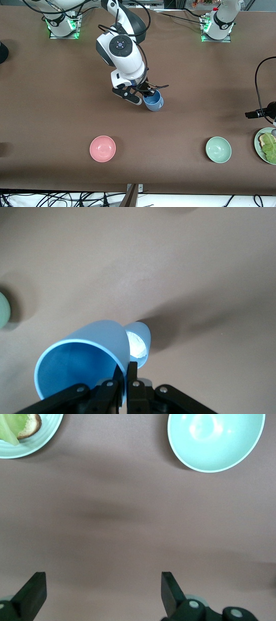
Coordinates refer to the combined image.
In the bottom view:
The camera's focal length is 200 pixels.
| required lateral move for the pale green bowl at (x=215, y=424) | right |
| TCP vertical move in camera frame for the pale green bowl at (x=215, y=424) | up |
